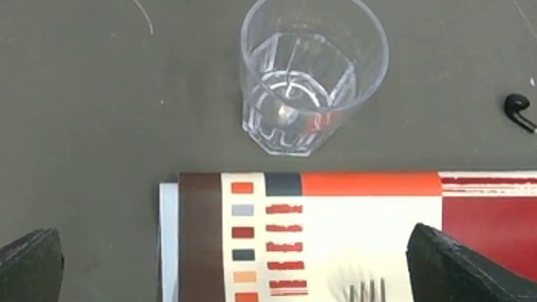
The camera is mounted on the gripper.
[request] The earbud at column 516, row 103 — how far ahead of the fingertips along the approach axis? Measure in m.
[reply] 0.228
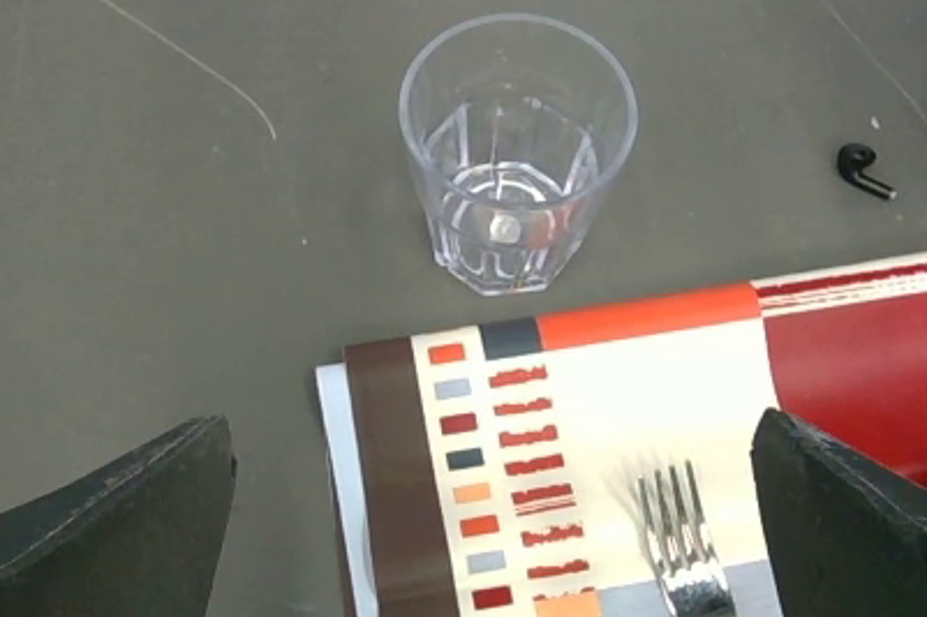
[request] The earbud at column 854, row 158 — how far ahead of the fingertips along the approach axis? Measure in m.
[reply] 0.240
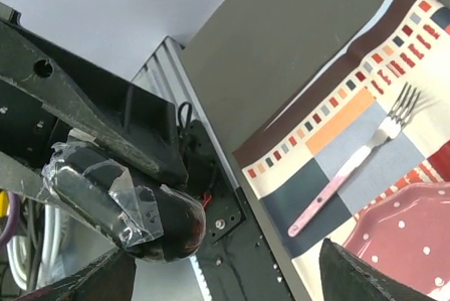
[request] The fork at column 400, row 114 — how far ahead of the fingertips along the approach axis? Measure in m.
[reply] 0.260
